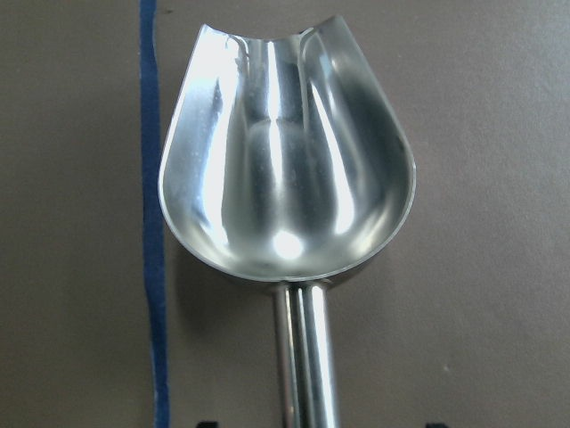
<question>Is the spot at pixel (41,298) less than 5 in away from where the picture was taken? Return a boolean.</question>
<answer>False</answer>
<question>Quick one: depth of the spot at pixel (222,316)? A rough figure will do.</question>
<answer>18 cm.</answer>
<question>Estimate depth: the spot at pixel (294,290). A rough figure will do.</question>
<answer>15 cm.</answer>
